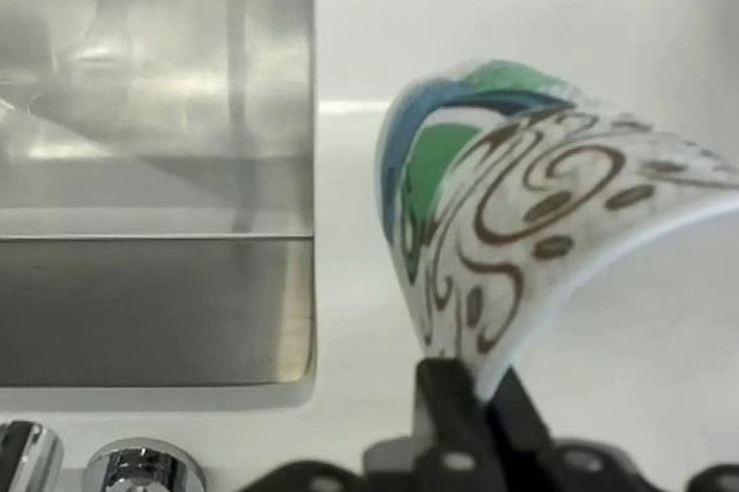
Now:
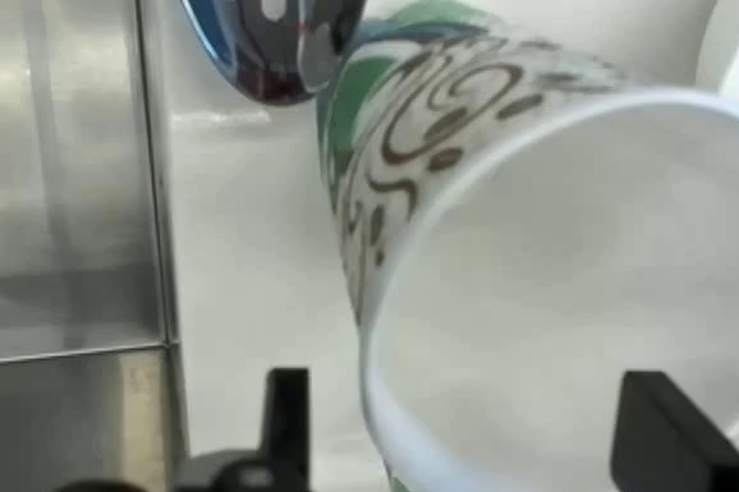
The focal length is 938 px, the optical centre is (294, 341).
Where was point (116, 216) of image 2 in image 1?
[288, 111]
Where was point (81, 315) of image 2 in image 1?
[249, 201]
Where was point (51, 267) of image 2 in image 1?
[227, 154]
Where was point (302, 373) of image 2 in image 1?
moved
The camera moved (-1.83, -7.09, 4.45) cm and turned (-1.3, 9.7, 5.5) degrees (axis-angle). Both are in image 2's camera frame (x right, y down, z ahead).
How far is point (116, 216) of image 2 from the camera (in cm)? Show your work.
In image 1: (288, 111)
Lens distortion: small
Without the rotation = (288, 111) rotated by (1.3, -9.7, -5.5) degrees = (103, 93)
Disparity in y = 93 - 216 = -123 px
Pixels from centre = 93 - 341 = -248 px
Depth = (focal length · move down - pixels from centre · move ahead) / disparity = (938 · (-7.09) - (-248) · 4.45) / (-123) = (-6650.42 - (-1103.6)) / (-123) = -5546.82 / (-123) = 45.1 cm
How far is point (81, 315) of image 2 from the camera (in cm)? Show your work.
In image 1: (249, 201)
Lens distortion: small
Without the rotation = (249, 201) rotated by (1.3, -9.7, -5.5) degrees = (72, 188)
Disparity in y = 188 - 315 = -127 px
Pixels from centre = 188 - 341 = -153 px
Depth = (focal length · move down - pixels from centre · move ahead) / disparity = (938 · (-7.09) - (-153) · 4.45) / (-127) = (-6650.42 - (-680.85)) / (-127) = -5969.57 / (-127) = 47.0 cm
